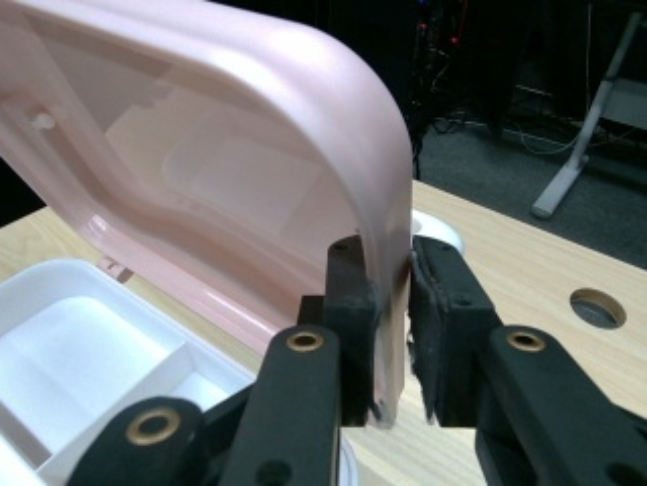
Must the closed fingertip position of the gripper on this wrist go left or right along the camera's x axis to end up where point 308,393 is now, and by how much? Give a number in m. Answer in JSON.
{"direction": "left", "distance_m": 0.017}

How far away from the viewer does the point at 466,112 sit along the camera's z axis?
2.009 metres

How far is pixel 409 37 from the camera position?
1601 millimetres

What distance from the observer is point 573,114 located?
1.907m

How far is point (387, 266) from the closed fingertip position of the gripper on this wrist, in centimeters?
2.5

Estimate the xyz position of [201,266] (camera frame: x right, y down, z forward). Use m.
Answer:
(-0.064, 0.012, 0.234)

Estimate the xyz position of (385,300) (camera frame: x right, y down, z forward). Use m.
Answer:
(0.013, 0.012, 0.091)

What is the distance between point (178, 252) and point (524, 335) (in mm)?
202

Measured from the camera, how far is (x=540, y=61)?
1.901 metres

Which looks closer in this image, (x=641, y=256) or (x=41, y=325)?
(x=41, y=325)

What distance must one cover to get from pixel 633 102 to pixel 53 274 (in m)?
1.828

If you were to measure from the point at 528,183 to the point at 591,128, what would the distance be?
299 mm

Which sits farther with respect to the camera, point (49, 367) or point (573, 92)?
point (573, 92)

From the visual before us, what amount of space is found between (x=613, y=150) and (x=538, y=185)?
1.627 feet

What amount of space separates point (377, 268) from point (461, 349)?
2.1 cm

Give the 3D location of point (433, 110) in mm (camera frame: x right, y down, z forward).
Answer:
(498, -597, 1949)

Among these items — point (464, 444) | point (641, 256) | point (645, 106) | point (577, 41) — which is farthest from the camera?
point (577, 41)

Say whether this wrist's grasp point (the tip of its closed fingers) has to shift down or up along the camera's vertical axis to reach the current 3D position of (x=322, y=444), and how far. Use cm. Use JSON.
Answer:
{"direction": "down", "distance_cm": 1.7}

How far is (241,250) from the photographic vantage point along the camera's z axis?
22.4 centimetres

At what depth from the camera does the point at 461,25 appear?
181.3 cm

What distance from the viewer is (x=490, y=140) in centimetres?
191.7

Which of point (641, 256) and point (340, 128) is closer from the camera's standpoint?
point (340, 128)

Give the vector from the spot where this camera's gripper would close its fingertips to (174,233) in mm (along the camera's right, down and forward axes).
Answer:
(-94, -11, 128)

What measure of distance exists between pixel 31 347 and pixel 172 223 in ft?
0.338

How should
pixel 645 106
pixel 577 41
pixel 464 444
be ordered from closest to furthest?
pixel 464 444 < pixel 645 106 < pixel 577 41

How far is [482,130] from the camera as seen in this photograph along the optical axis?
6.499 feet

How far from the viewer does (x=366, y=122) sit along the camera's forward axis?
7.5cm
